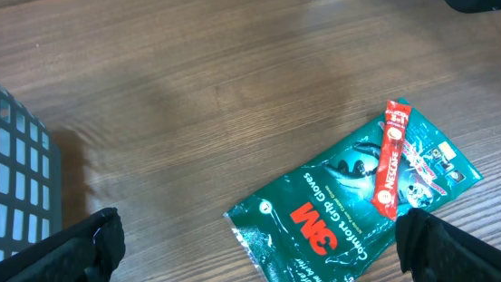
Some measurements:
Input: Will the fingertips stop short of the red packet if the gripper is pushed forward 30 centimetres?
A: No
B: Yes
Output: A
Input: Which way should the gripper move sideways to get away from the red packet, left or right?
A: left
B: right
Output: A
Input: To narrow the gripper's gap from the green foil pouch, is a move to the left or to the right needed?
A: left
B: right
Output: B
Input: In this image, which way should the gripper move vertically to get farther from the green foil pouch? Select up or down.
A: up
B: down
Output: A
